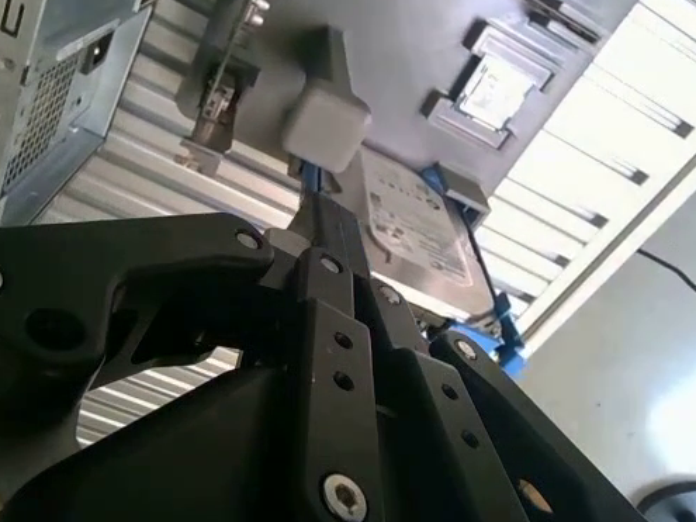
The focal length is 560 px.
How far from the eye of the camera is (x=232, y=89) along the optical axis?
11.53 inches

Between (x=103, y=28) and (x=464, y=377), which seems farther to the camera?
(x=103, y=28)

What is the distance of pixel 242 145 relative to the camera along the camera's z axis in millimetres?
366

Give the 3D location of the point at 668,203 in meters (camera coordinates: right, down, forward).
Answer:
(0.228, -0.041, 0.409)

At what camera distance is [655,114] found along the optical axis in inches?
14.61

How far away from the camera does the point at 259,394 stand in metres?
0.082

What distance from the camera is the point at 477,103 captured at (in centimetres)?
34.0

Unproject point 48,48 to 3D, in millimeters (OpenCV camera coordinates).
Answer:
(-101, -71, 176)

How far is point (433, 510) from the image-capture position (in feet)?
0.245

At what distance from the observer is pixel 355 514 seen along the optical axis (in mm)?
62

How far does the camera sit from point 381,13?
318 millimetres

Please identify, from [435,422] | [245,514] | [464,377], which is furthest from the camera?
[464,377]

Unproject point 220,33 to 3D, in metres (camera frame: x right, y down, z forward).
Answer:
(-0.076, -0.136, 0.321)

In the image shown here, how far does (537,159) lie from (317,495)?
36.1 cm

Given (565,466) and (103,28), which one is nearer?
(565,466)

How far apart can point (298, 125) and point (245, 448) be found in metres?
0.160

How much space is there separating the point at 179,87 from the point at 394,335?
0.943 feet

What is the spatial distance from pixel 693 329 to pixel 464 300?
1475 mm

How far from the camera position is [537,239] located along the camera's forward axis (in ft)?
1.385

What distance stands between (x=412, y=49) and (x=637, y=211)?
0.208 meters

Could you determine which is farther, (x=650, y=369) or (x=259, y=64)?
(x=650, y=369)

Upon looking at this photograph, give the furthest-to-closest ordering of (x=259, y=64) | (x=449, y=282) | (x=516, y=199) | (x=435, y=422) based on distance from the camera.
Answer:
(x=516, y=199)
(x=259, y=64)
(x=449, y=282)
(x=435, y=422)

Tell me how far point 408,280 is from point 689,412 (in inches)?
69.37
